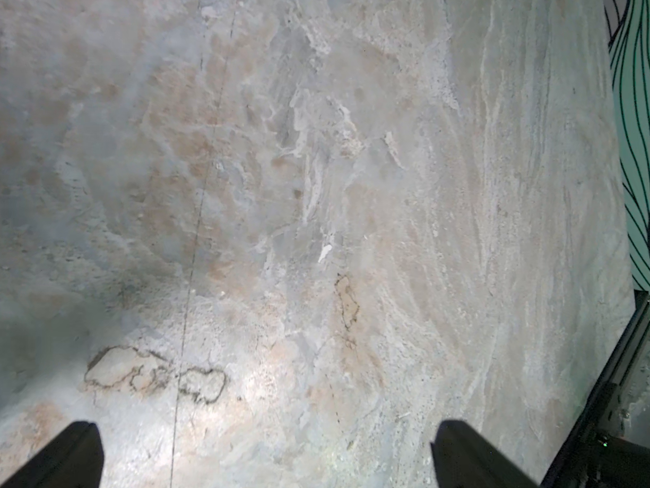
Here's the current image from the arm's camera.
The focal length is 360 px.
depth of the spot at [132, 42]
(1) 121 mm
(2) 200 mm
(1)
depth of the spot at [589, 53]
(1) 460 mm
(2) 787 mm
(1)
depth of the spot at [165, 253]
(1) 44 mm
(2) 131 mm
(3) 76 mm
(4) 26 mm
(2)
depth of the spot at [43, 33]
(1) 22 mm
(2) 47 mm
(3) 102 mm
(4) 220 mm
(3)
depth of the spot at [86, 473]
(1) 26 mm
(2) 145 mm
(3) 82 mm
(4) 46 mm
(3)
depth of the spot at [162, 35]
(1) 128 mm
(2) 69 mm
(1)
How far back from the lens is the spot at [294, 66]?
(1) 312 mm
(2) 567 mm
(3) 95 mm
(4) 172 mm
(4)
Not the pixel distance, the real one: how far is the spot at [43, 33] from the spot at [162, 35]?
(1) 41 mm
(2) 24 mm
(1)
